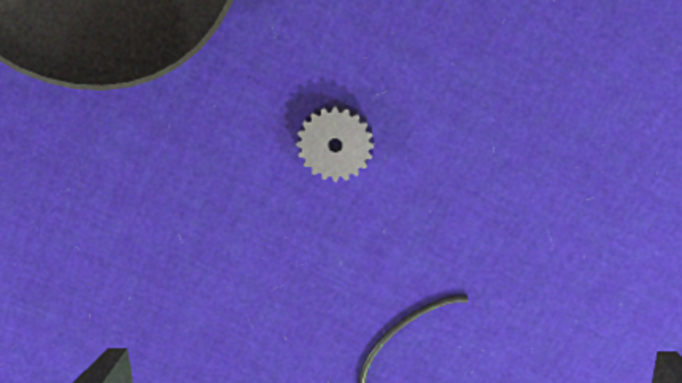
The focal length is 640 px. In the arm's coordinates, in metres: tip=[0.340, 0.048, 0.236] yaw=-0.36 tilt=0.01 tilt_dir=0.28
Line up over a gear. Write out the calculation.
Gear: pixel (326, 151)
Where the gripper would land: (388, 82)
Offset right in the image ~ -0.040 m
Offset up in the image ~ -0.043 m
Image right, in the arm's axes = (cos(yaw), sin(yaw)) = (cos(-0.36), sin(-0.36)) = (0.936, -0.352)
Image up, in the arm's axes = (-sin(yaw), cos(yaw)) = (0.352, 0.936)
Move = offset right * image right + offset up * image up = -0.040 * (0.936, -0.352) + (-0.043) * (0.352, 0.936) = (-0.053, -0.026) m
Target = tip + move = (0.340, 0.048) + (-0.053, -0.026) = (0.287, 0.022) m
Length of the move = sqrt((-0.053)**2 + (-0.026)**2) = 0.059 m
Lined up already (within 0.02 m)? 0.059 >= 0.02, so no
